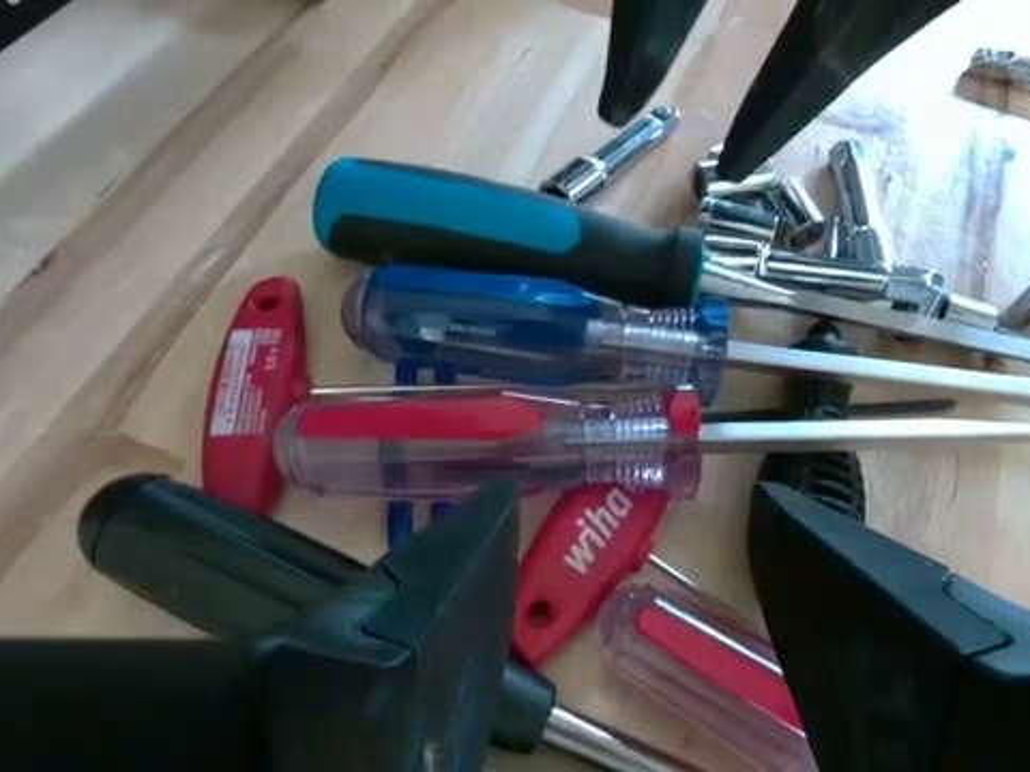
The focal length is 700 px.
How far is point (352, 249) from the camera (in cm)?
21.4
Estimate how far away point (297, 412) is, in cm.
17.3
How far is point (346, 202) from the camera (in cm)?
20.7
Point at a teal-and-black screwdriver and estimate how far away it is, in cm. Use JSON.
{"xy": [505, 226], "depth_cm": 20.3}
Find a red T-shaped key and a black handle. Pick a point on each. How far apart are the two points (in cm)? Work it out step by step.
Red T-shaped key: at (580, 547), depth ≈ 17.2 cm
Black handle: at (183, 547), depth ≈ 15.6 cm
Offset in the image plane ≈ 9.1 cm
Depth offset = 17.2 - 15.6 = 1.6 cm
Straight-line distance = √(offset in the image plane² + depth offset²) = √(9.1² + 1.6²) = 9.2 cm
